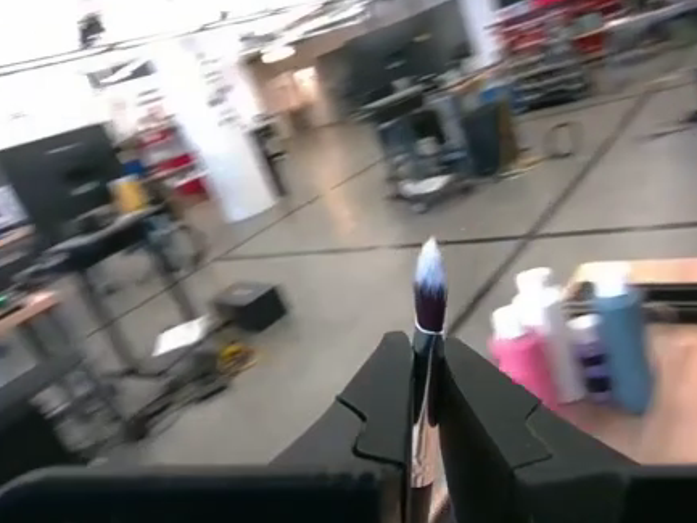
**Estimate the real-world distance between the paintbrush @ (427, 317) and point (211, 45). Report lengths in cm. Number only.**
596

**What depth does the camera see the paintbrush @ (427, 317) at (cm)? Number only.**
10

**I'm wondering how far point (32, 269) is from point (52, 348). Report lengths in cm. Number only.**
45

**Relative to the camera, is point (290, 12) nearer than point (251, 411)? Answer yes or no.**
No.

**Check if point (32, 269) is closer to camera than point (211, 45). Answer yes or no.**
Yes.

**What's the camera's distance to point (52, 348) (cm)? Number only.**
273

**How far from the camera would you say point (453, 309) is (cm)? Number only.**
270

